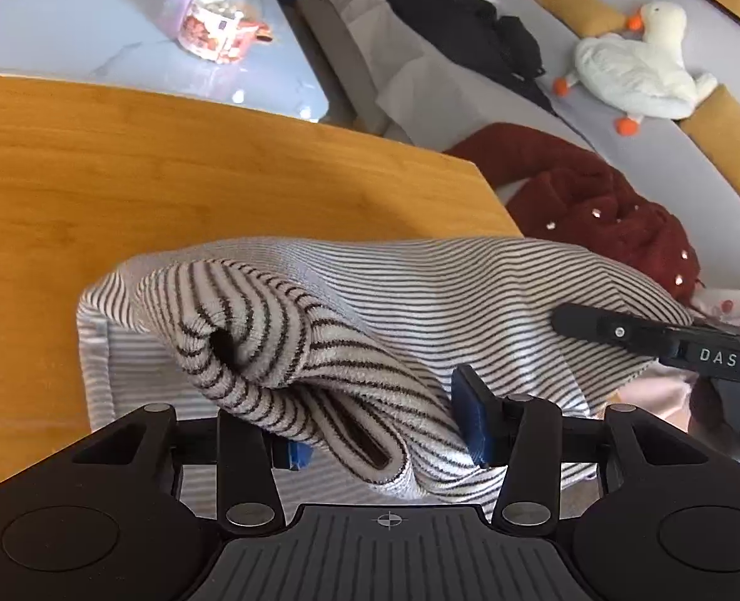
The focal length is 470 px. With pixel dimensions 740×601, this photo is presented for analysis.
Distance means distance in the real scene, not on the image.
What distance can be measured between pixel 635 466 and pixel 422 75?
4.366 feet

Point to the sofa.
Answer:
[667,152]

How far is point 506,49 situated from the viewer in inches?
50.16

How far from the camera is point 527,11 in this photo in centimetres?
164.7

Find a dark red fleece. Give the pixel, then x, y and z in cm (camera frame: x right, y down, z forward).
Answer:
[592, 209], at (43.1, -17.2, 82.3)

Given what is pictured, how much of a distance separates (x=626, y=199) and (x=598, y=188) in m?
0.092

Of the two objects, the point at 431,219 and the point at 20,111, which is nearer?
the point at 20,111

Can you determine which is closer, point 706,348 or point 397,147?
point 706,348

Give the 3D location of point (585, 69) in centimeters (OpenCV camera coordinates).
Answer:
(75.0, -79.8, 136.5)

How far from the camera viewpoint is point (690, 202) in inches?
46.49

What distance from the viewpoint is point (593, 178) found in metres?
0.911

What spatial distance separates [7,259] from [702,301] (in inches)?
44.04

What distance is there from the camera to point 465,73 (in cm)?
121.7

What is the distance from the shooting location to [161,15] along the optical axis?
2.101 feet

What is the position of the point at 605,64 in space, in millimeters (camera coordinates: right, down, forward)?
(811, -803, 1313)

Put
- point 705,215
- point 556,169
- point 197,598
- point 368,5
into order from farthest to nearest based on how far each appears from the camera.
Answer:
point 368,5, point 705,215, point 556,169, point 197,598

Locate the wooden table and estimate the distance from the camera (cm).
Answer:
[73,190], 23.5 cm

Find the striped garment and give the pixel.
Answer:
[386,290]

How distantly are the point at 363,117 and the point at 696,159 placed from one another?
1.128 metres

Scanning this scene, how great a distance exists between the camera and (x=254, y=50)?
27.89 inches

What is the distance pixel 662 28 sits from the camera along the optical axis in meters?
1.279

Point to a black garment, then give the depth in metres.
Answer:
[461, 21], 1.256 metres
